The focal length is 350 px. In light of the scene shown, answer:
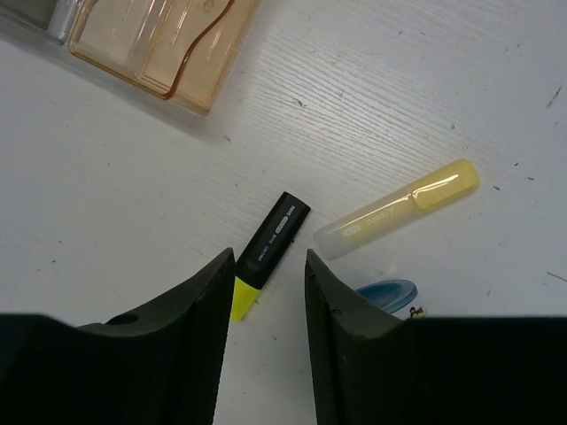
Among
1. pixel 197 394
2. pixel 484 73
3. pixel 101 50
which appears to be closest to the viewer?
pixel 197 394

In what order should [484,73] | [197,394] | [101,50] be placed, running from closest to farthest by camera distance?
[197,394]
[484,73]
[101,50]

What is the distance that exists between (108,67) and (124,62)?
0.08 m

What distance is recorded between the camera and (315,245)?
263 millimetres

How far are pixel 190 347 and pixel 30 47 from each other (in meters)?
0.34

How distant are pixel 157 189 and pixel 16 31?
188 mm

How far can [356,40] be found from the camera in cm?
24.8

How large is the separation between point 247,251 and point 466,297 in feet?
0.53

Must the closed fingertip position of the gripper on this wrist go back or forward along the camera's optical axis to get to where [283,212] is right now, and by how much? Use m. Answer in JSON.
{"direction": "forward", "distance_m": 0.106}

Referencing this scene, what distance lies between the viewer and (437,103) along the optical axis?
0.790ft

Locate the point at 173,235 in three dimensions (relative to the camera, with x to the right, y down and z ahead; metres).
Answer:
(-0.091, 0.015, 0.284)

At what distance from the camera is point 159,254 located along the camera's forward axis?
0.944 feet

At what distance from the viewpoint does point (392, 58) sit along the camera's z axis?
24.4cm

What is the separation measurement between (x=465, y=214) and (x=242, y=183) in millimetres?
164

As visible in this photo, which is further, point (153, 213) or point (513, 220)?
point (153, 213)

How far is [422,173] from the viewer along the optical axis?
0.806 ft

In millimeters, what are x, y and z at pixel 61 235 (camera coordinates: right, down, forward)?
(-196, 15, 304)

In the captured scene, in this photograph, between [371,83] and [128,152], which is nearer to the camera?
[371,83]

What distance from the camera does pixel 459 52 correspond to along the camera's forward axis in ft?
0.77

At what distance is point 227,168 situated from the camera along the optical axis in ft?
0.89

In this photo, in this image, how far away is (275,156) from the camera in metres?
0.26

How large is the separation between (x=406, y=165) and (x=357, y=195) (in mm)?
40

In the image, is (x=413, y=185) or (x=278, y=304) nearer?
(x=413, y=185)

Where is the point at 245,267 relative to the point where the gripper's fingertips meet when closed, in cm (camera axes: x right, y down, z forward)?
(-2.2, 2.1, 10.9)

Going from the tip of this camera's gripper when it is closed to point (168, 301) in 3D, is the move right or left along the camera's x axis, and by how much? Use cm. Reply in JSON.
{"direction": "left", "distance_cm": 2.4}

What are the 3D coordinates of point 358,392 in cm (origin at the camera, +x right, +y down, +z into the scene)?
(1.2, 2.9, 5.6)

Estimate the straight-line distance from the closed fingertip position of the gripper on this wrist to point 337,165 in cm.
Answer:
12.9
